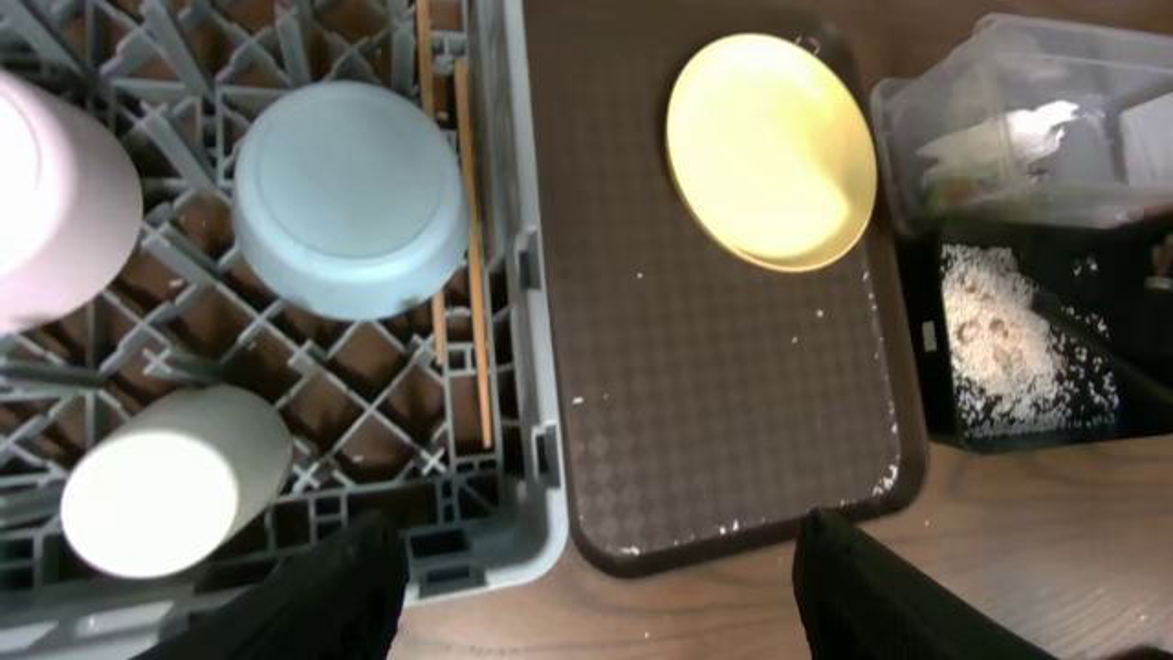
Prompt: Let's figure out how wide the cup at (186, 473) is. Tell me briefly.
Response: 2.3 inches wide.

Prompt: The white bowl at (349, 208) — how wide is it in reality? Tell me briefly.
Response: Looks like 3.9 inches.

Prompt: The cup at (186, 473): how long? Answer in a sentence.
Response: That's around 3.9 inches.

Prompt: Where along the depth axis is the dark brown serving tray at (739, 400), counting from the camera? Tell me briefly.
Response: Somewhere near 16.8 inches.

